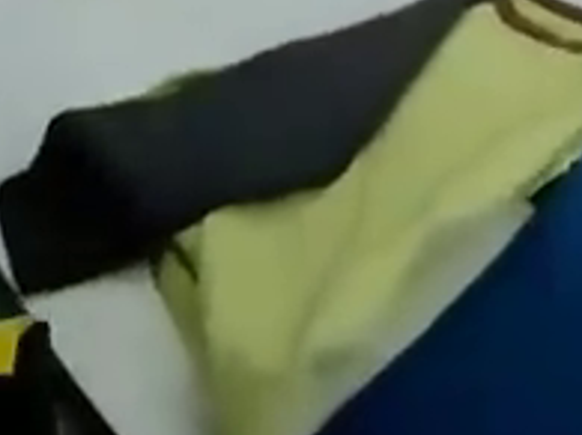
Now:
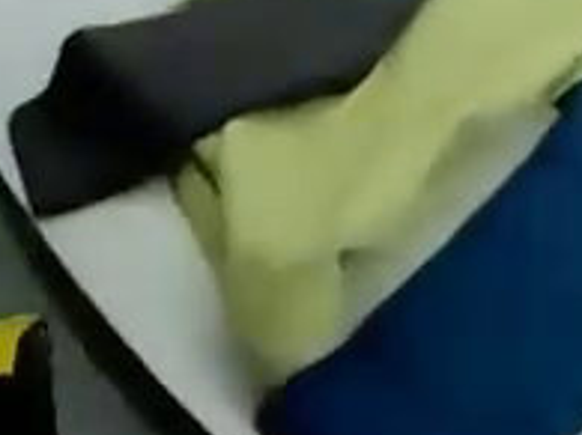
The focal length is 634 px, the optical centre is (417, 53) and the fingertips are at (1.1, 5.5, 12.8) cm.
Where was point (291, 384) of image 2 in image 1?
out of view
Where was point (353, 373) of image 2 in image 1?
out of view
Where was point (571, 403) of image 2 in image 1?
out of view
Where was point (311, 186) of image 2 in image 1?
[289, 278]
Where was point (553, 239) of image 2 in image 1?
[524, 334]
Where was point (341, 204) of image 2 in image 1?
[318, 296]
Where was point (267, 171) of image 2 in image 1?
[245, 263]
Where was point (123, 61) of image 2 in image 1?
[106, 145]
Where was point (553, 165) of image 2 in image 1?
[527, 260]
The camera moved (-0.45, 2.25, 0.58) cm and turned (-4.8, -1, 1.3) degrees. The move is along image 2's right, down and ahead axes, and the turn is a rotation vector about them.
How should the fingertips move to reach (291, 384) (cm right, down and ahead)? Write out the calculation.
Match in image 1: out of view, so can't triangulate
Estimated depth ~ 21.3 cm
Right of the camera ~ -4.8 cm
Down from the camera ~ 12.6 cm
From the fingertips = (right, down, depth) - fingertips = (-4.8, 12.6, 21.3) - (1.1, 5.5, 12.8) = (-5.9, 7.1, 8.5) cm
Would the fingertips close on that exact spot? no
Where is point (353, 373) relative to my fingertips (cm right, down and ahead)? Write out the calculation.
Match in image 1: out of view, so can't triangulate
Estimated depth ~ 21.7 cm
Right of the camera ~ -2.4 cm
Down from the camera ~ 12.1 cm
From the fingertips = (right, down, depth) - fingertips = (-2.4, 12.1, 21.7) - (1.1, 5.5, 12.8) = (-3.5, 6.6, 8.9) cm
Would the fingertips close on that exact spot? no
